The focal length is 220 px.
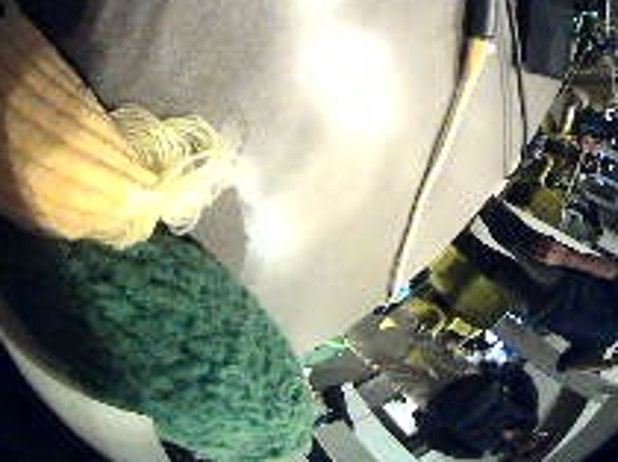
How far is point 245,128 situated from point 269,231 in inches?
2.14

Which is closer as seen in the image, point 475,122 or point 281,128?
point 281,128

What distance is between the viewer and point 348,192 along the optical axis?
4.77 inches

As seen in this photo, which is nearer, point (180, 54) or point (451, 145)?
point (180, 54)

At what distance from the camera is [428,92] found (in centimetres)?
9.8

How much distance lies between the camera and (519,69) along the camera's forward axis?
97 millimetres

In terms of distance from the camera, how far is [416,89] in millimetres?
94

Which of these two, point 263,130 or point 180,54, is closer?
point 180,54

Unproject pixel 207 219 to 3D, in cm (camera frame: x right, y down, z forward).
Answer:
(-4.6, -0.3, 10.0)

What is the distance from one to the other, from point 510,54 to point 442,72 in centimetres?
11.9

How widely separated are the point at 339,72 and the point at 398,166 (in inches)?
2.82

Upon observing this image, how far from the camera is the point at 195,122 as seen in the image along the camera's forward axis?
0.226 feet

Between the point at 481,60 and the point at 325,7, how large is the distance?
0.109m

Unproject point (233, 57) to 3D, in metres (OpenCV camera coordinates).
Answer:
(-0.029, -0.057, 0.060)

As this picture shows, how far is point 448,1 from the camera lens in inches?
2.39

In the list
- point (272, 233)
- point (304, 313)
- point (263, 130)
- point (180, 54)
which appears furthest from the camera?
point (304, 313)

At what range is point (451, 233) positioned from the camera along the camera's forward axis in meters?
0.226

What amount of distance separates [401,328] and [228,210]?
4.752ft

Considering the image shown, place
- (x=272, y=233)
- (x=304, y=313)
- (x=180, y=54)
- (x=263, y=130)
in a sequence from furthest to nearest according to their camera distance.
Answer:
(x=304, y=313) → (x=272, y=233) → (x=263, y=130) → (x=180, y=54)

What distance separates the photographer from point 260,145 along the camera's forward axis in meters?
0.086

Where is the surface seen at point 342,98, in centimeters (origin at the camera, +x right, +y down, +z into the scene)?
(1.4, -5.7, 8.4)

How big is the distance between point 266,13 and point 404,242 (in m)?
0.184

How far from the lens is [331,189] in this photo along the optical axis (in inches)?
4.53
